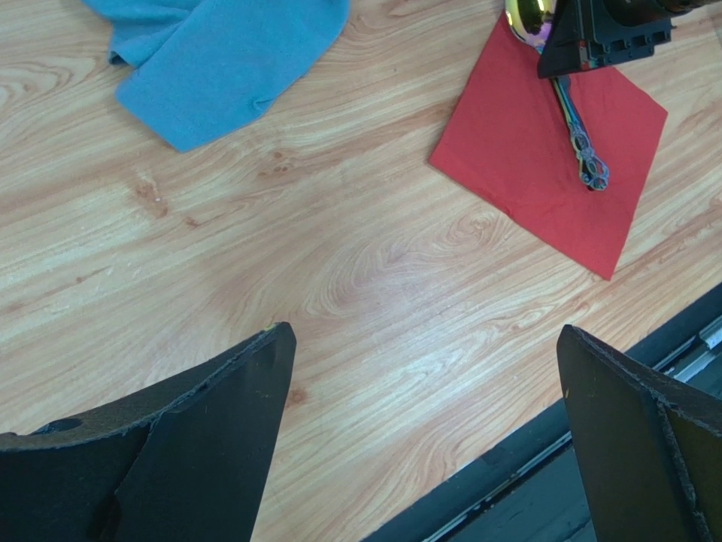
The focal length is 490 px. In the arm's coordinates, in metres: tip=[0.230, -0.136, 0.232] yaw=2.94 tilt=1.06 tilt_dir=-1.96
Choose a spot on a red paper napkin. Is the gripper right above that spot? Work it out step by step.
Red paper napkin: pixel (502, 151)
Going straight down, the gripper lands at: (329, 345)
Gap right in the picture ≈ 0.141 m
Gap up in the picture ≈ 0.168 m
Picture right, in the arm's axes = (cos(yaw), sin(yaw)) = (cos(2.94), sin(2.94)) = (-0.980, 0.200)
Picture up, in the arm's axes = (-sin(yaw), cos(yaw)) = (-0.200, -0.980)
Move = gap right × picture right + gap up × picture up = 0.141 × (-0.980, 0.200) + 0.168 × (-0.200, -0.980) = (-0.172, -0.136) m
New position = tip + move = (0.230, -0.136) + (-0.172, -0.136) = (0.058, -0.272) m
Distance to move = √((-0.172)² + (-0.136)²) = 0.219 m
Lined up (within 0.02 m)? 0.219 ≥ 0.02, so no
